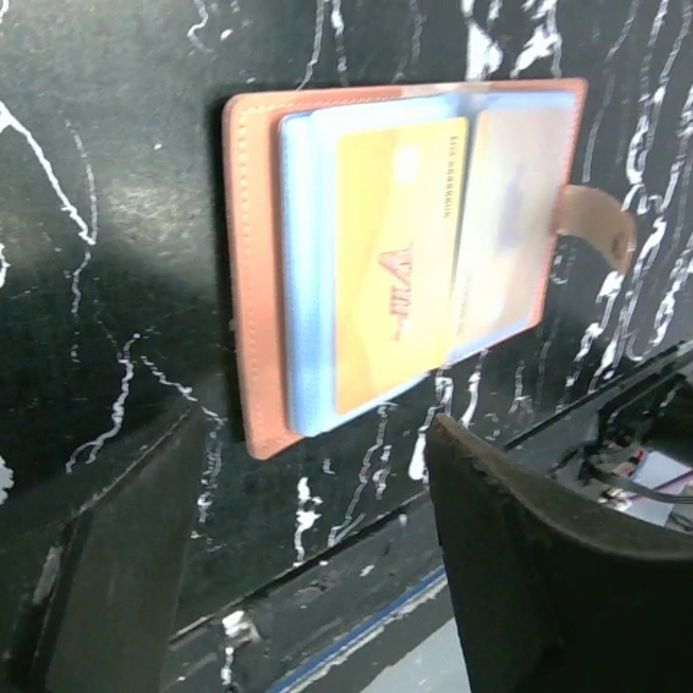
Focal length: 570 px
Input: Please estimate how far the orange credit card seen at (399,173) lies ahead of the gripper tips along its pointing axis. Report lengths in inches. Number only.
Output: 2.3
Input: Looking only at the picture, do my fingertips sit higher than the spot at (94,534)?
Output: yes
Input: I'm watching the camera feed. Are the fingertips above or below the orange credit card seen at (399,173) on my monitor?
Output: below
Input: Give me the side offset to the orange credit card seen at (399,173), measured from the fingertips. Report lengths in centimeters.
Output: right: 2.4
